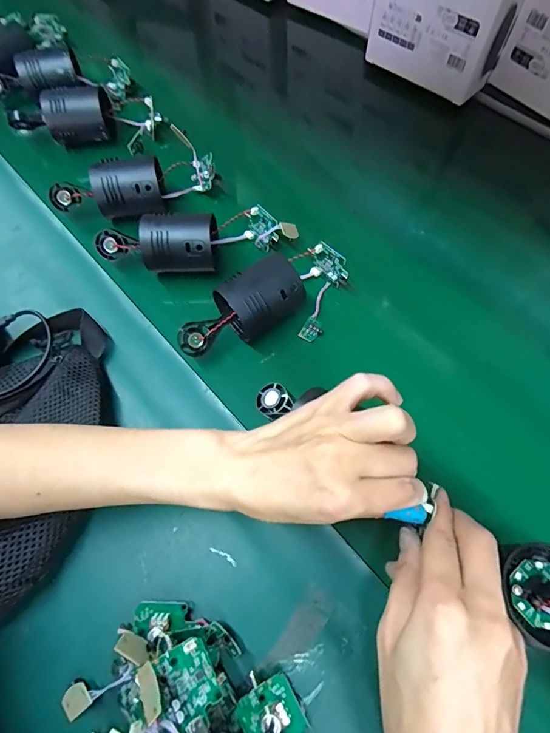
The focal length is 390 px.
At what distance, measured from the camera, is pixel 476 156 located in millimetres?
569

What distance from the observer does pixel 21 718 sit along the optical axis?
25.0cm

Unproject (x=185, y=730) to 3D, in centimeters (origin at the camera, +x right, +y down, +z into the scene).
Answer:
(-4.8, 19.3, 20.8)

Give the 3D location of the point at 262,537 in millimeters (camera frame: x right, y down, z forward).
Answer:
(-9, 127, 292)

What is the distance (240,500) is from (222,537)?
0.09 metres

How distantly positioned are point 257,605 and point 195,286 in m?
0.31

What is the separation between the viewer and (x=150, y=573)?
284 millimetres

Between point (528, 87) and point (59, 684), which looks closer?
point (59, 684)

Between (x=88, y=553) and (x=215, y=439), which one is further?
(x=88, y=553)

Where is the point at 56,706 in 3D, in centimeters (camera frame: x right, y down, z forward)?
(-14.0, 21.7, 25.0)

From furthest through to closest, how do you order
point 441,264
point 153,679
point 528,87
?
point 441,264 → point 528,87 → point 153,679

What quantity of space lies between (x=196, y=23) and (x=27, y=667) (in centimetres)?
106.8

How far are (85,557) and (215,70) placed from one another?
3.181 feet

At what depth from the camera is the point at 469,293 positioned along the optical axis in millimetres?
740

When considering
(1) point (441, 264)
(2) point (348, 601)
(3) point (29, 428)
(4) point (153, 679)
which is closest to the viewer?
(4) point (153, 679)

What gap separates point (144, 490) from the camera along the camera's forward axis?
22.4cm

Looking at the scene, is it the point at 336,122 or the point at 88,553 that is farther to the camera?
the point at 336,122

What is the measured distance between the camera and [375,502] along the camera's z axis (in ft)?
0.67

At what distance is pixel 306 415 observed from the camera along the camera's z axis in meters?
0.23

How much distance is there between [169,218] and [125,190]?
0.246 ft

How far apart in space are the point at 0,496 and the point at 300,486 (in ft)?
0.54

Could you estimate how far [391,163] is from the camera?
0.63m

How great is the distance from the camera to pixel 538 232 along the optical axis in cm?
58.2
